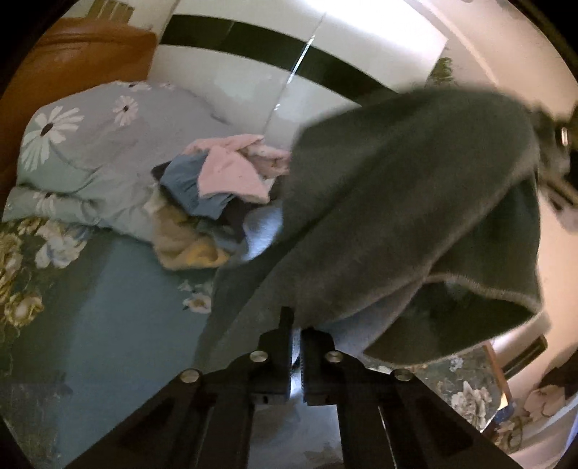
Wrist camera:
pixel <131, 390> distance to camera (millimeters): 228
sensor-to-pixel <188, 104> distance (millimeters): 919
depth at pixel <201, 74> (millimeters): 1099
estimated depth of pixel <246, 418> (millimeters): 50
pixel <244, 69> depth from viewpoint (millimeters): 1152
pixel <272, 85> camera range (millimeters): 1275
